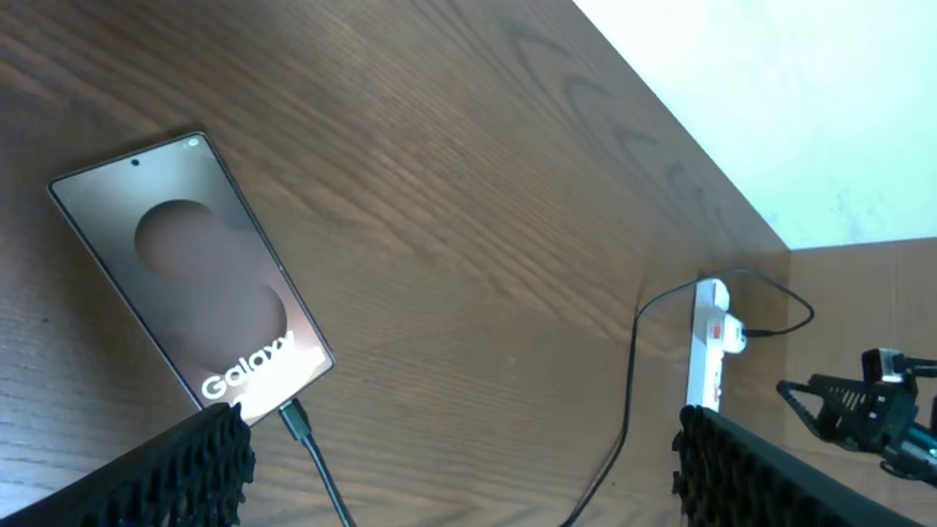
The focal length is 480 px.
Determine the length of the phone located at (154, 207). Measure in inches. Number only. 6.2
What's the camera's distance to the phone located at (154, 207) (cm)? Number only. 24.8
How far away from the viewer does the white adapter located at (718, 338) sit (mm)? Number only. 651
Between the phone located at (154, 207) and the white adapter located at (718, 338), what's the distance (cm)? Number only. 65.9
